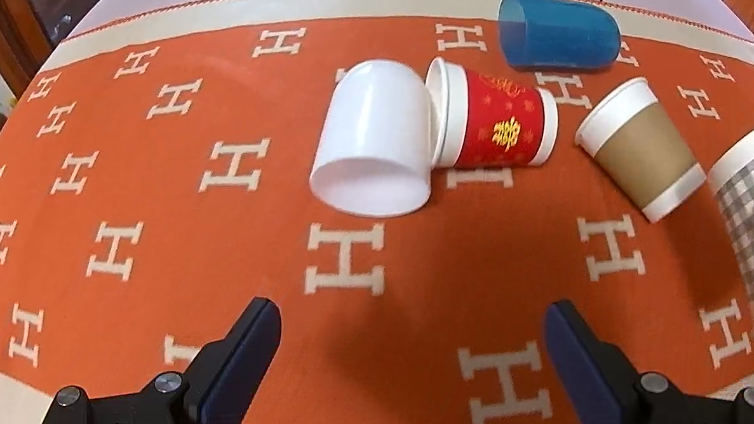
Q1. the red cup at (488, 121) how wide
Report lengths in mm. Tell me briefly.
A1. Around 55 millimetres across.

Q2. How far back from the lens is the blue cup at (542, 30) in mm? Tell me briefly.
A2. Close to 290 millimetres.

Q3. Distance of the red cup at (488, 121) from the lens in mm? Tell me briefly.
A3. 219 millimetres or so.

